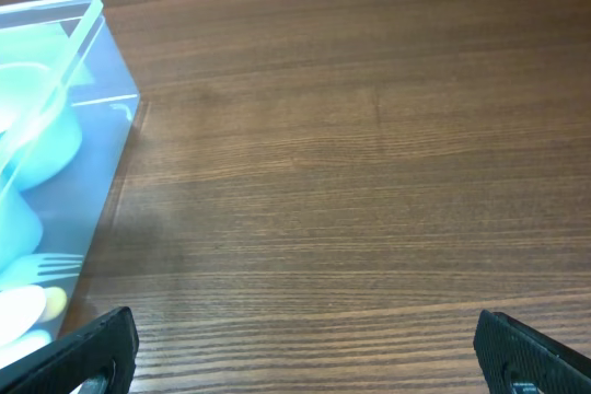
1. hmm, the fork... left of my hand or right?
left
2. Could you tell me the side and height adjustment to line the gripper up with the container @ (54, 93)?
left by 17 cm, up by 4 cm
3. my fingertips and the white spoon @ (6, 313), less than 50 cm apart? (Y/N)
Y
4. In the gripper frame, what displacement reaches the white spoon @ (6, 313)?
left by 18 cm, down by 8 cm, forward by 9 cm
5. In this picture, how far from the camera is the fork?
22 cm
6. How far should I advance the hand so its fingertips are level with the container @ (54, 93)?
16 cm
